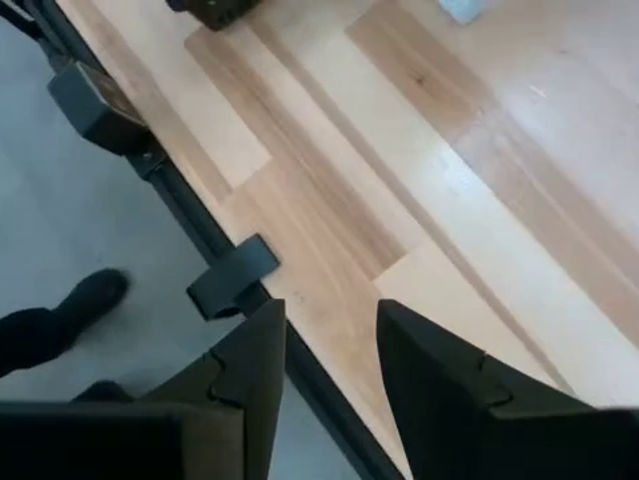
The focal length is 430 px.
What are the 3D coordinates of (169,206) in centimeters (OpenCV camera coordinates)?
(-10.3, -2.3, 29.1)

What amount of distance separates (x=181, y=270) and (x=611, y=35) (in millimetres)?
1109

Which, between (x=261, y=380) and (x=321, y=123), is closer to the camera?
(x=261, y=380)

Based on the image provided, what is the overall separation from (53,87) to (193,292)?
0.15m

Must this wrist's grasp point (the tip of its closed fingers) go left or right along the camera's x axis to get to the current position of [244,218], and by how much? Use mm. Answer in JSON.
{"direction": "left", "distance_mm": 53}

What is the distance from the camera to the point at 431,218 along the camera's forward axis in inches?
10.41

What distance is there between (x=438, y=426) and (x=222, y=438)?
0.129ft

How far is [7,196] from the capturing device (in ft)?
4.28

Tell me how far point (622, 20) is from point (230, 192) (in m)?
0.25

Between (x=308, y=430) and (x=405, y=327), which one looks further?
(x=308, y=430)

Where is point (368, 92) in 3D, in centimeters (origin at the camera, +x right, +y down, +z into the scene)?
(3.0, -9.4, 27.9)

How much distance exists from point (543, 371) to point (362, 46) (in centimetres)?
22.3

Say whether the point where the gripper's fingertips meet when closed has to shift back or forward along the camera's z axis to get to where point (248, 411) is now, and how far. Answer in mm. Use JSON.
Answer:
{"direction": "back", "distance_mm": 48}

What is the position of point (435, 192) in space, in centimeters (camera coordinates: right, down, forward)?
(6.9, -2.8, 26.6)

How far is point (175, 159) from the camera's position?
0.29m

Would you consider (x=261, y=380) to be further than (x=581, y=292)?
No

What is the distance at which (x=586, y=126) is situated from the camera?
258 millimetres

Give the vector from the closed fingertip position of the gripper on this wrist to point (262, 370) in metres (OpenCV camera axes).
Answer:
(-0.013, 0.003, -0.036)

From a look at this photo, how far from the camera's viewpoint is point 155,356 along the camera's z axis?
1.18 metres

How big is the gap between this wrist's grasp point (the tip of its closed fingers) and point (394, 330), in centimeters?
2.3

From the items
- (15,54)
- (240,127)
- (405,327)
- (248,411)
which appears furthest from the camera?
(15,54)

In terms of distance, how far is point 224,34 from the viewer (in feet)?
0.98

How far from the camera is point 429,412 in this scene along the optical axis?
0.249ft

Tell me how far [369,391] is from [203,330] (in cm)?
99.1

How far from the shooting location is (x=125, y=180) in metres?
1.25

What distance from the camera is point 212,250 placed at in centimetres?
28.3

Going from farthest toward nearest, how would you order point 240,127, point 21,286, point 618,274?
point 21,286, point 240,127, point 618,274
